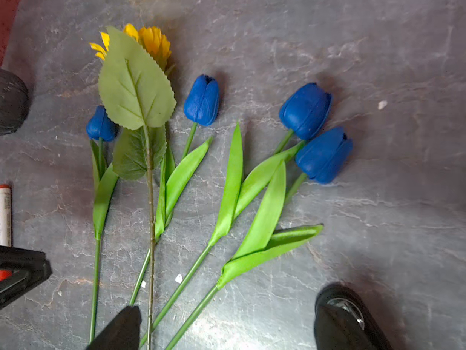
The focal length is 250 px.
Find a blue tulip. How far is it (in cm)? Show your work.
Position in the image: (320, 159)
Edges: (313, 139), (340, 170)
Size in pixels = √((340 − 313)² + (170 − 139)²) = 41 px
Real size ≈ 3.0 cm
Depth = focal length × real size / size in pixels = 250 × 3.0 / 41 = 18.3 cm
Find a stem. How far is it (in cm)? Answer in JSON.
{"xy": [215, 289], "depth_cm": 23.8}
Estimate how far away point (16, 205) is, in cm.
41.1
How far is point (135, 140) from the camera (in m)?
0.298
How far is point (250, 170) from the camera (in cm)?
24.8
